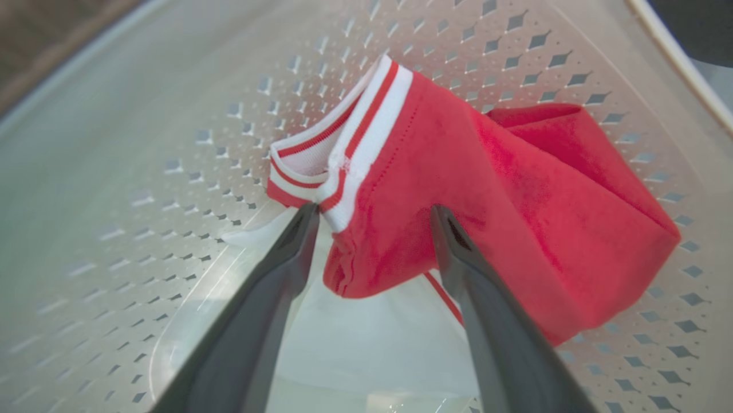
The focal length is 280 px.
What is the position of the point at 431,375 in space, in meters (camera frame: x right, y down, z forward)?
(0.039, 0.107, 0.168)

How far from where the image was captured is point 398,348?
17.4 centimetres

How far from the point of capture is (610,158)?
12.0 centimetres

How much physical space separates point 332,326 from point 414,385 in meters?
0.062

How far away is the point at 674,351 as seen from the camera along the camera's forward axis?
4.96 inches

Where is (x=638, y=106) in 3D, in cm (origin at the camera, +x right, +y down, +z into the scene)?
(11.4, -3.8, 11.3)

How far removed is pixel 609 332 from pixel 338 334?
0.519 ft

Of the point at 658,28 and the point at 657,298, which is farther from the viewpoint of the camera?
the point at 657,298

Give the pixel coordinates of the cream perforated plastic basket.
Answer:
(172, 144)

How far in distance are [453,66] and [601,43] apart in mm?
58

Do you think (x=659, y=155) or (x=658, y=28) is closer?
(x=658, y=28)

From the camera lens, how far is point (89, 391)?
93mm

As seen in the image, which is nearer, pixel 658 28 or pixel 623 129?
pixel 658 28

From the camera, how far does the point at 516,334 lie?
0.061 m

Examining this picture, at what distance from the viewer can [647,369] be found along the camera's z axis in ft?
0.433

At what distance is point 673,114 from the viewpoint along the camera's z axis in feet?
0.350

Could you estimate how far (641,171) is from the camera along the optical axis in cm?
12.8
